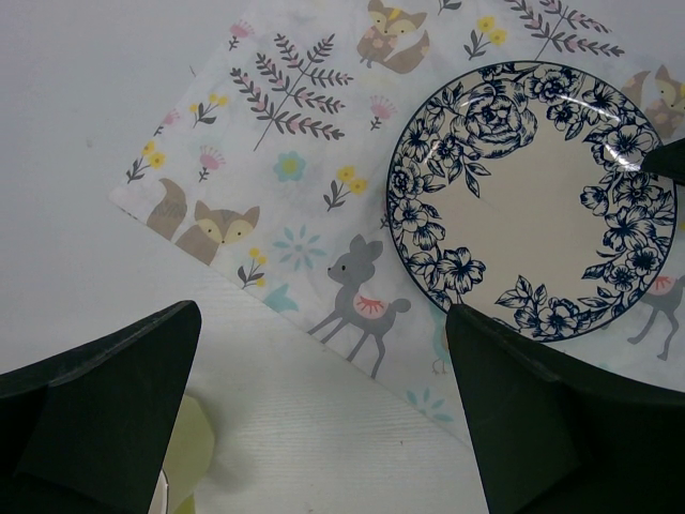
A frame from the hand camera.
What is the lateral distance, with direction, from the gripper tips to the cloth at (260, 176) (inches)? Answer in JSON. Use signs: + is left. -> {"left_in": 2.3}
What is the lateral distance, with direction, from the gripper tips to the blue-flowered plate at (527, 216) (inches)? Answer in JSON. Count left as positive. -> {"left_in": -6.0}
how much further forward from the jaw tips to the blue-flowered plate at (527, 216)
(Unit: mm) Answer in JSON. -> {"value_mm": 154}
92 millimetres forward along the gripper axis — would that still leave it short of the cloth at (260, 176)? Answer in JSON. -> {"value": true}
